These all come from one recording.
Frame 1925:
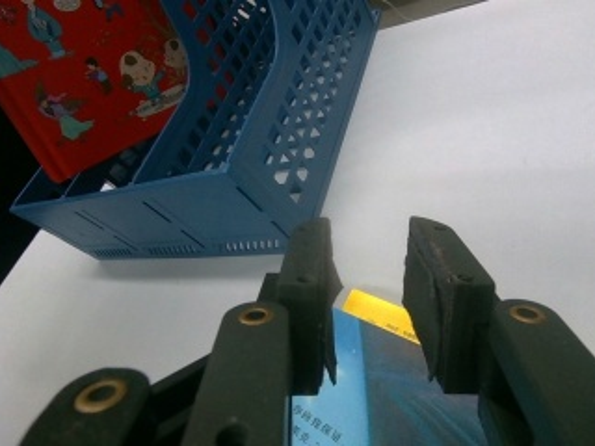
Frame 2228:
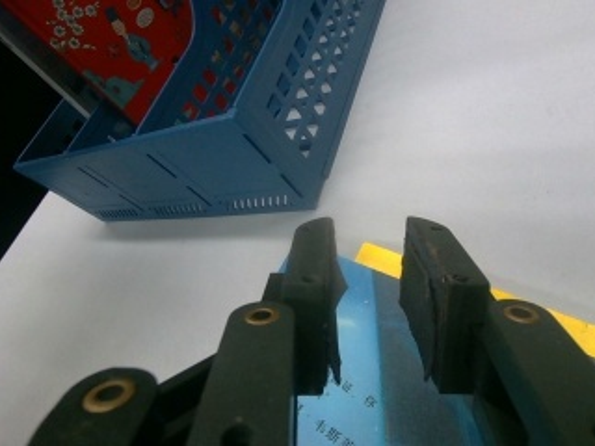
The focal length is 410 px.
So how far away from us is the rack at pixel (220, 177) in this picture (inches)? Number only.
10.5
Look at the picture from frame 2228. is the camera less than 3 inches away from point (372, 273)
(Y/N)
N.
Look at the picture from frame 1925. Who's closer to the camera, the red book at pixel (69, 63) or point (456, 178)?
point (456, 178)
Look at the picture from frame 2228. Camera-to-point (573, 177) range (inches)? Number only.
7.4
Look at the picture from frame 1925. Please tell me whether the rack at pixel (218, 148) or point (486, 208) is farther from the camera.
rack at pixel (218, 148)
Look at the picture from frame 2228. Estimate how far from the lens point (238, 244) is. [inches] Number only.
11.5
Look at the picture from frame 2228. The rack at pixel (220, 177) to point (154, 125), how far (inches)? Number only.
2.1
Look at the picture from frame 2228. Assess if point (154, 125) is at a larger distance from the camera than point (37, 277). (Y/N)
N.
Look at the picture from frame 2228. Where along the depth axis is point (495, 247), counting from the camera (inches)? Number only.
7.6
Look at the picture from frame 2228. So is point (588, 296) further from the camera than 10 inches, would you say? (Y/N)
N.
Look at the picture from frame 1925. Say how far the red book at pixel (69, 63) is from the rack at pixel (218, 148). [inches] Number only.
4.9
